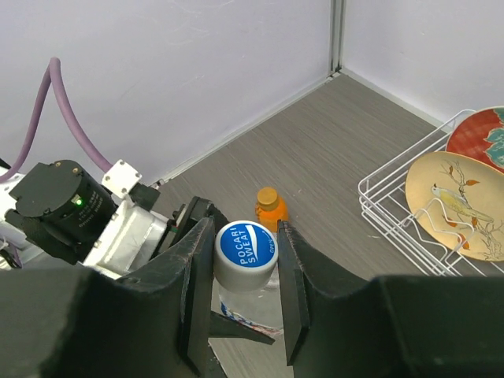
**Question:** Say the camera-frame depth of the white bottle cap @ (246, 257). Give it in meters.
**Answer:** 0.126m

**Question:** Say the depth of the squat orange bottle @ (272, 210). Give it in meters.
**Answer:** 0.577m

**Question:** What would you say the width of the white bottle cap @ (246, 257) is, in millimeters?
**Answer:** 26mm

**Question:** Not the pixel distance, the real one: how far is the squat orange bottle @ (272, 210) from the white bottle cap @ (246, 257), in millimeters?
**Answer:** 452mm

